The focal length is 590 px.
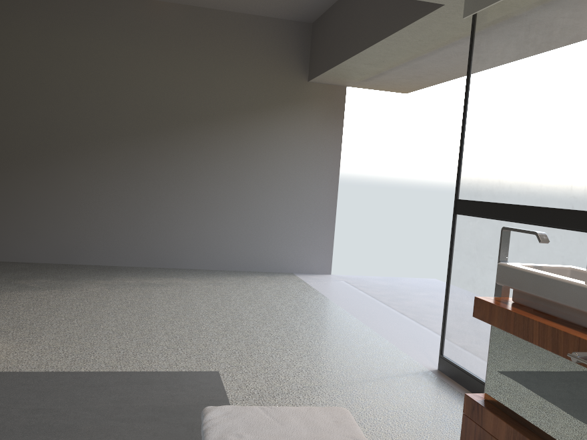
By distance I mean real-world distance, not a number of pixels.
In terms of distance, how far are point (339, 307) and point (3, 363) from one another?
2975 mm

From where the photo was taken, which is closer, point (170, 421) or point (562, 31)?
point (170, 421)

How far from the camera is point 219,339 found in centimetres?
402

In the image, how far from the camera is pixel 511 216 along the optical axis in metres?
3.08

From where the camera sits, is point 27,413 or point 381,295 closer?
point 27,413

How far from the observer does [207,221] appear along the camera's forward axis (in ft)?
22.8

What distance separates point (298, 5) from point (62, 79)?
2.68 metres

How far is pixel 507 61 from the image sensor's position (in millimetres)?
9454

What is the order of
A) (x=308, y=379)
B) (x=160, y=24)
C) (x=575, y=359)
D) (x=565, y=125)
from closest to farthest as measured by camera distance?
(x=575, y=359) < (x=308, y=379) < (x=565, y=125) < (x=160, y=24)

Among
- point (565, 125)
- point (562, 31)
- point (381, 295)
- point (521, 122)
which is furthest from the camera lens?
point (562, 31)

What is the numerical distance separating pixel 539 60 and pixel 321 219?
3.04 meters

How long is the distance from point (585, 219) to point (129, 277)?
182 inches

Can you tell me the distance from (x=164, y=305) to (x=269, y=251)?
93.6 inches

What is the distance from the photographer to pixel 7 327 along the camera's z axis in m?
3.92

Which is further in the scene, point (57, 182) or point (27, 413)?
point (57, 182)

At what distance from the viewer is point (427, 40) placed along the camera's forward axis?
15.5 ft

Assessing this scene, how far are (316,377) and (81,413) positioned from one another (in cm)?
132

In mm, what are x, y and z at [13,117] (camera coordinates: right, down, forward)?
(-3002, -1105, 6362)

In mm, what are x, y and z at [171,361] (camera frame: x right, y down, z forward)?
(-724, 834, 3487)

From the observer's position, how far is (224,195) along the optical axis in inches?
274

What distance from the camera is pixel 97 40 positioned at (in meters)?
6.50

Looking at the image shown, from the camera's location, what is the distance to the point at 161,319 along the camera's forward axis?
4449 mm

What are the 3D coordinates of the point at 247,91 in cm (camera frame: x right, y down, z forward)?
(-53, -150, 693)
